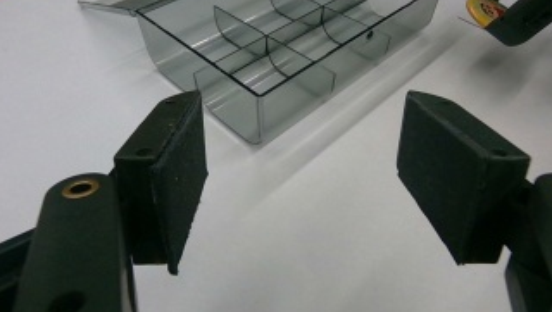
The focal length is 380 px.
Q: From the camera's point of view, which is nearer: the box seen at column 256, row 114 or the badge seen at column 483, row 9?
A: The box.
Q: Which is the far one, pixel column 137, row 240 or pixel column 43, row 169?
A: Pixel column 43, row 169.
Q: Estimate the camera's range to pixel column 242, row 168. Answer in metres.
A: 0.213 meters.
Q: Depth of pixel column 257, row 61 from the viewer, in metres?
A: 0.264 meters.
